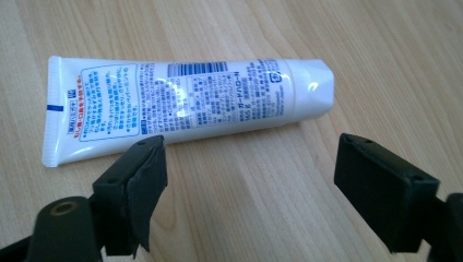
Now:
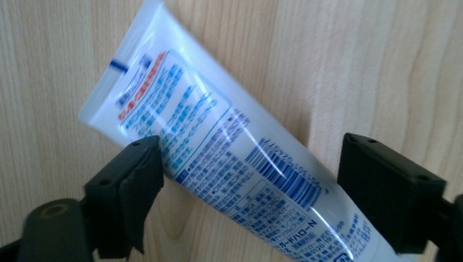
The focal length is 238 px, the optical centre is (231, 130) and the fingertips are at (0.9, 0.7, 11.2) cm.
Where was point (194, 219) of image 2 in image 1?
[181, 199]
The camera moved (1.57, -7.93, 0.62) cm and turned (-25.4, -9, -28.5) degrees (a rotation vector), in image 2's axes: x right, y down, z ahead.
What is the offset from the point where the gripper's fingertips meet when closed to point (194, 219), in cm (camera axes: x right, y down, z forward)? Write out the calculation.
Match in image 1: (181, 199)
Lens distortion: small
With the camera's turn undone = (181, 199) rotated by (25.4, 9, 28.5) degrees = (218, 73)
Disparity in y = 73 - 219 = -146 px
Pixels from centre = 73 - 130 = -57 px
Depth = (focal length * move down - pixels from centre * move ahead) / disparity = (238 * (-7.93) - (-57) * 0.62) / (-146) = (-1887.34 - (-35.34)) / (-146) = -1852 / (-146) = 12.7 cm
Right of the camera = (x - centre x) * depth / focal length = (194 - 231) * 12.7 / 238 = -2.0 cm
Down from the camera = (y - centre y) * depth / focal length = (219 - 130) * 12.7 / 238 = 4.7 cm
Offset = (right, down, depth) - fingertips = (-2.0, 4.7, 12.7) - (0.9, 0.7, 11.2) = (-2.9, 4.0, 1.5) cm
Between the fingers? no
